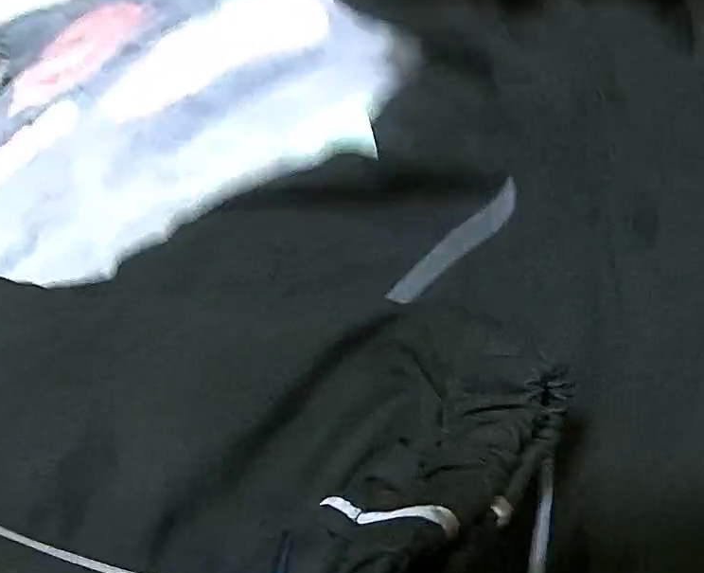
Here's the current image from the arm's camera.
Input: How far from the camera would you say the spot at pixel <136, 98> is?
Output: 49.6 centimeters
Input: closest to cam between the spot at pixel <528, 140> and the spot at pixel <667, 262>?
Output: the spot at pixel <667, 262>
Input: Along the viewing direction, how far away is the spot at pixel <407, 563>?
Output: 9.3 centimeters
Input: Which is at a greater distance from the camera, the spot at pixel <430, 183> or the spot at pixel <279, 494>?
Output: the spot at pixel <430, 183>
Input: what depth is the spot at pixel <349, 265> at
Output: 22.2 centimeters
